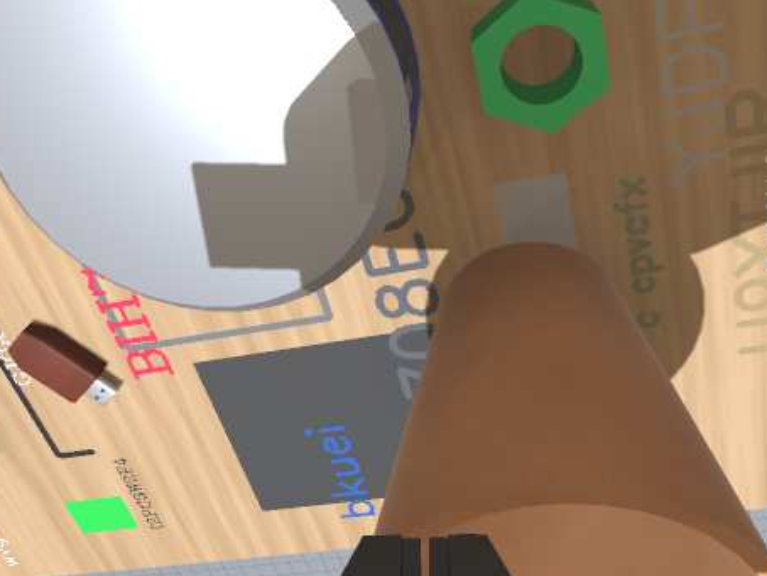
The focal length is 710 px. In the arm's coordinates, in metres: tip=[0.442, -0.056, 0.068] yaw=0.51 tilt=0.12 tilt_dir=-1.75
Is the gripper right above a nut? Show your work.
Nut: pixel (558, 92)
Going straight down, the gripper lands at: (450, 193)
Error right in the picture: about 0.023 m
Error up in the picture: about 0.028 m
Picture right, in the arm's axes = (cos(yaw), sin(yaw)) = (cos(0.51), sin(0.51)) = (0.873, 0.488)
Picture up, in the arm's axes = (-sin(yaw), cos(yaw)) = (-0.488, 0.873)
Move = error right * picture right + error up * picture up = 0.023 * (0.873, 0.488) + 0.028 * (-0.488, 0.873) = (0.006, 0.036) m
Target = tip + move = (0.442, -0.056) + (0.006, 0.036) = (0.448, -0.020) m
Length of the move = sqrt(0.006^2 + 0.036^2) = 0.036 m
Lined up (within 0.02 m)? 0.036 >= 0.02, so no
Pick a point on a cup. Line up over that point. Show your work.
Cup: pixel (576, 431)
Going straight down, the gripper lands at: (450, 193)
Error right in the picture: about 0.021 m
Error up in the picture: about -0.004 m
Picture right, in the arm's axes = (cos(yaw), sin(yaw)) = (cos(0.51), sin(0.51)) = (0.873, 0.488)
Picture up, in the arm's axes = (-sin(yaw), cos(yaw)) = (-0.488, 0.873)
Move = error right * picture right + error up * picture up = 0.021 * (0.873, 0.488) + (-0.004) * (-0.488, 0.873) = (0.020, 0.007) m
Target = tip + move = (0.442, -0.056) + (0.020, 0.007) = (0.462, -0.049) m
Length of the move = sqrt(0.020^2 + 0.007^2) = 0.021 m
Lined up before the move (within 0.02 m)? 0.021 >= 0.02, so no
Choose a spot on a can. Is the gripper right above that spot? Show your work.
Can: pixel (196, 90)
Going straight down, the gripper lands at: (450, 193)
Error right in the picture: about -0.044 m
Error up in the picture: about 0.037 m
Picture right, in the arm's axes = (cos(yaw), sin(yaw)) = (cos(0.51), sin(0.51)) = (0.873, 0.488)
Picture up, in the arm's axes = (-sin(yaw), cos(yaw)) = (-0.488, 0.873)
Move = error right * picture right + error up * picture up = -0.044 * (0.873, 0.488) + 0.037 * (-0.488, 0.873) = (-0.056, 0.011) m
Target = tip + move = (0.442, -0.056) + (-0.056, 0.011) = (0.386, -0.045) m
Length of the move = sqrt((-0.056)^2 + 0.011^2) = 0.057 m
Lined up (within 0.02 m)? 0.057 >= 0.02, so no
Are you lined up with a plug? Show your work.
Plug: pixel (61, 364)
Going straight down, the gripper lands at: (450, 193)
Error right in the picture: about -0.107 m
Error up in the picture: about -0.050 m
Picture right, in the arm's axes = (cos(yaw), sin(yaw)) = (cos(0.51), sin(0.51)) = (0.873, 0.488)
Picture up, in the arm's axes = (-sin(yaw), cos(yaw)) = (-0.488, 0.873)
Move = error right * picture right + error up * picture up = -0.107 * (0.873, 0.488) + (-0.050) * (-0.488, 0.873) = (-0.069, -0.096) m
Target = tip + move = (0.442, -0.056) + (-0.069, -0.096) = (0.373, -0.152) m
Length of the move = sqrt((-0.069)^2 + (-0.096)^2) = 0.118 m
Lined up (within 0.02 m)? 0.118 >= 0.02, so no
